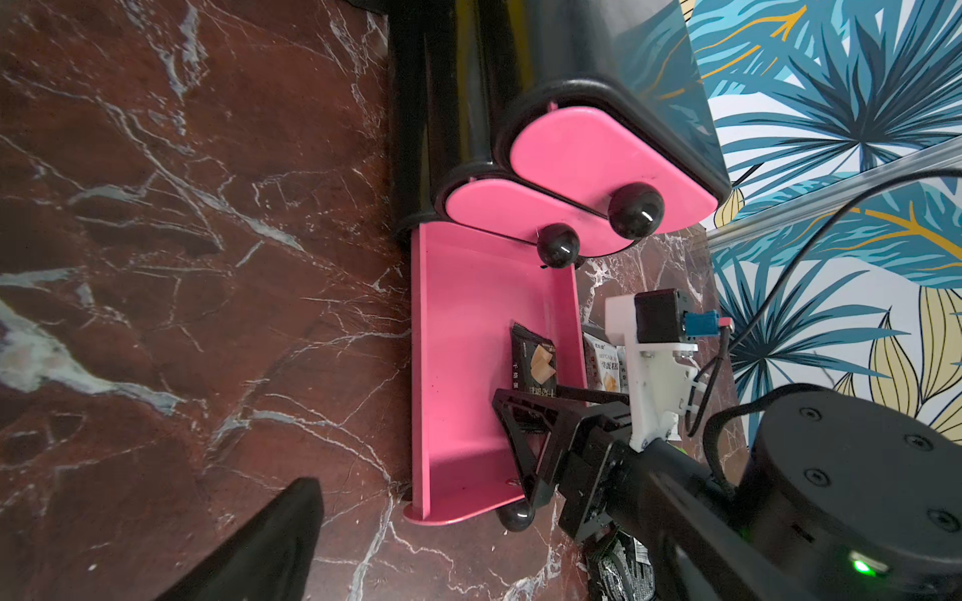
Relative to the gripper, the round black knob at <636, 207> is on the right.
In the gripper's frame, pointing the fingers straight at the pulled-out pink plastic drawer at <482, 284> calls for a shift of 0.1 inches to the right and 1.4 inches down.
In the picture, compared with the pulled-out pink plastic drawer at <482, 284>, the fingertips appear lower.
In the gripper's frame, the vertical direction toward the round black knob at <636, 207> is up.
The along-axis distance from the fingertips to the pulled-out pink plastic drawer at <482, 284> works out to 8.3 inches.
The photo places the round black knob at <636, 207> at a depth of 7.5 inches.
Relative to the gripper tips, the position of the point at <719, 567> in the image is lower.
